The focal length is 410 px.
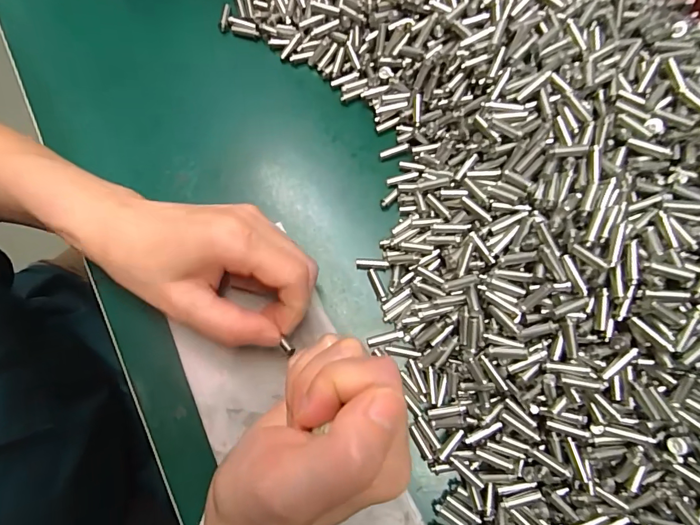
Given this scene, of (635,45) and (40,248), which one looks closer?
(635,45)

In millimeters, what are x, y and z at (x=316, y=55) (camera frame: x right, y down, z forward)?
(-24, -147, 290)

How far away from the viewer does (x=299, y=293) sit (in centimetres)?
20.1

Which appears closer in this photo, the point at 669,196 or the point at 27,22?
the point at 669,196

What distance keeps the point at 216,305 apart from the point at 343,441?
0.106 metres

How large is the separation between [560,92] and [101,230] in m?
0.255

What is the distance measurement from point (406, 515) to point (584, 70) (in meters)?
0.263

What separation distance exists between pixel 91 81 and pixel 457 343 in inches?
15.43

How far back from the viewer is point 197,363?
239 mm

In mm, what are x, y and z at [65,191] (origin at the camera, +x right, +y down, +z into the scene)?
(-150, -37, 216)

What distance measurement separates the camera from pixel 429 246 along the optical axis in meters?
0.242

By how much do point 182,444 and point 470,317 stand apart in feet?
0.573

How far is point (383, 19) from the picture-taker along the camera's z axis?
0.889 feet

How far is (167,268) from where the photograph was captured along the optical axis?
192mm

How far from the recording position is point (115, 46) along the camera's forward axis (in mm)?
362

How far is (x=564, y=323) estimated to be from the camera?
0.656 ft

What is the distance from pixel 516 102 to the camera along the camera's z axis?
0.765 feet

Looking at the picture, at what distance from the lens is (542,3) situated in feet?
0.803

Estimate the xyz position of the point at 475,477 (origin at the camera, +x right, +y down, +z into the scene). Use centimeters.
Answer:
(6.6, 11.3, 21.5)

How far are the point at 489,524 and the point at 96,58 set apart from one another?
46.1cm

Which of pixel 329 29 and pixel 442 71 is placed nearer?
pixel 442 71

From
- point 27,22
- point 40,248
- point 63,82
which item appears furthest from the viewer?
point 40,248

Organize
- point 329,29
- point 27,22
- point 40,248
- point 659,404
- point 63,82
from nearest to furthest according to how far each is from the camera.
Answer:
point 659,404 < point 329,29 < point 27,22 < point 63,82 < point 40,248
